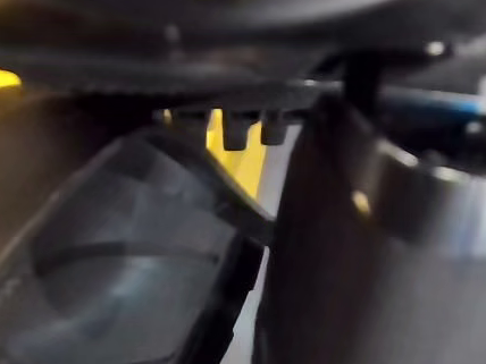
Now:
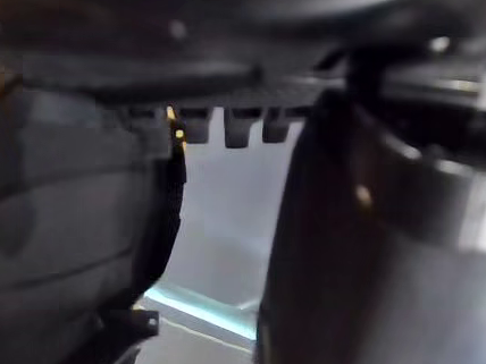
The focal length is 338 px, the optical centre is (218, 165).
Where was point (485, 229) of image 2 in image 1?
moved
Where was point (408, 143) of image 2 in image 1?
on the gripper
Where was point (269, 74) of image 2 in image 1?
on the gripper
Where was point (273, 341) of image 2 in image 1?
on the gripper
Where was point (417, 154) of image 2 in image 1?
on the gripper
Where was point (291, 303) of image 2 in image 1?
on the gripper
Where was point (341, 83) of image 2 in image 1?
on the gripper
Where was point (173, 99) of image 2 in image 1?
on the gripper
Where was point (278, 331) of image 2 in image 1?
on the gripper
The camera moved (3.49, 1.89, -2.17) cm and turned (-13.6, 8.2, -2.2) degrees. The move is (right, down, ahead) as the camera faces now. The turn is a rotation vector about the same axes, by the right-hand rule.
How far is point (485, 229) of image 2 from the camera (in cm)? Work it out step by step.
Same point in image 1: it moved, so can't triangulate
Estimated depth ~ 4.1 cm
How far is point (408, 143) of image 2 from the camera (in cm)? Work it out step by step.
Same point in image 1: it moves with the camera, so can't triangulate
Estimated depth ~ 4.4 cm
